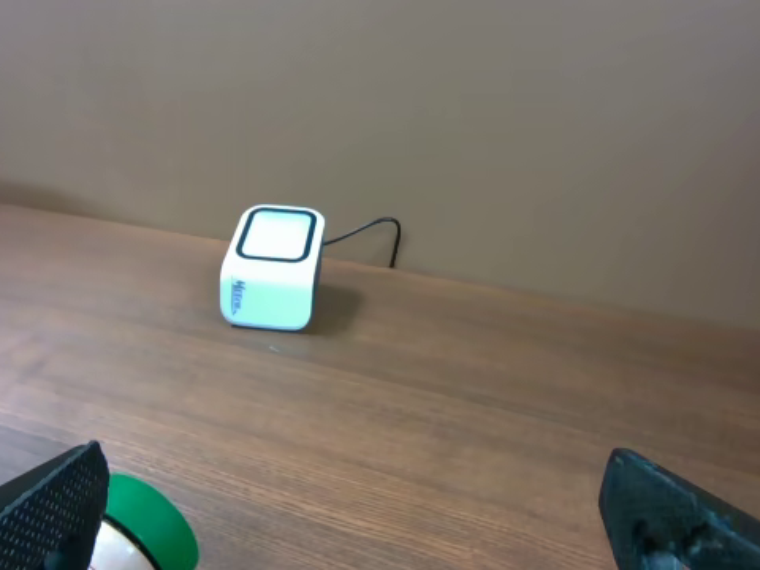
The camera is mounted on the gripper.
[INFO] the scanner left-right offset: 3.0 inches to the left
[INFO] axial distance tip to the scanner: 14.8 inches
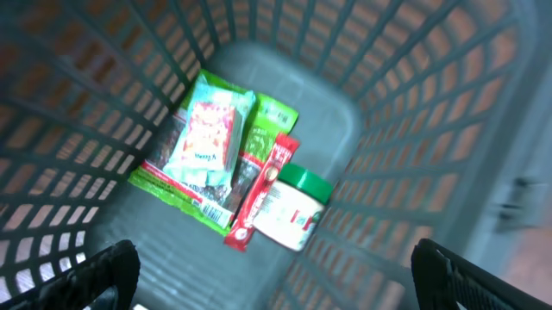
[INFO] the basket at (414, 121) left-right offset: 4.8 inches to the right
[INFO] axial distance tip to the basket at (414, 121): 6.5 inches
